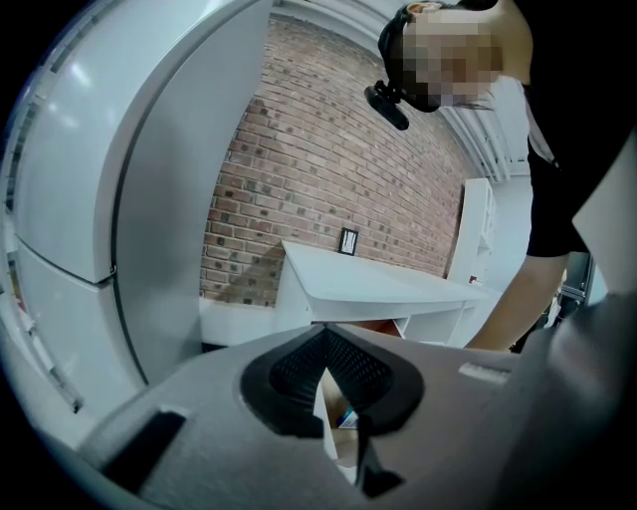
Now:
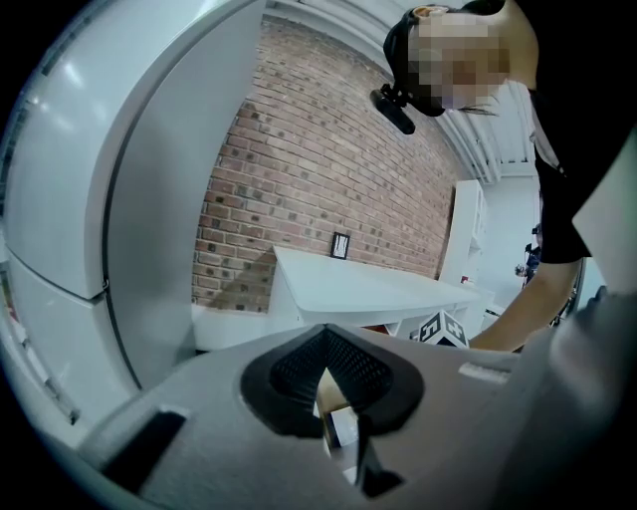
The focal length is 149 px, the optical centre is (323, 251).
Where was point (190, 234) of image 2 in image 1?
[199, 227]
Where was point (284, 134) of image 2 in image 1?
[292, 130]
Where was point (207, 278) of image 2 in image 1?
[215, 271]
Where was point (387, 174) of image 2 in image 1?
[396, 171]
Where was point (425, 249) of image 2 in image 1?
[433, 247]
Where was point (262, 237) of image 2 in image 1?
[270, 232]
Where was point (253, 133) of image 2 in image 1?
[262, 129]
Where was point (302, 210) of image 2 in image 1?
[310, 205]
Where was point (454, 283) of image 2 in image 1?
[462, 282]
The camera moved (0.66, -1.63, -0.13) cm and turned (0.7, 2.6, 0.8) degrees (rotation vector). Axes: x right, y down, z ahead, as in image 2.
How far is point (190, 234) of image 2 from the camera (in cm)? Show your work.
In image 1: (199, 227)
Lens distortion: too large to triangulate
Depth ≈ 47.7 cm
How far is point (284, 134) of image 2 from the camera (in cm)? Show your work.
In image 1: (292, 130)
Lens distortion: too large to triangulate
Depth ≈ 66.1 cm
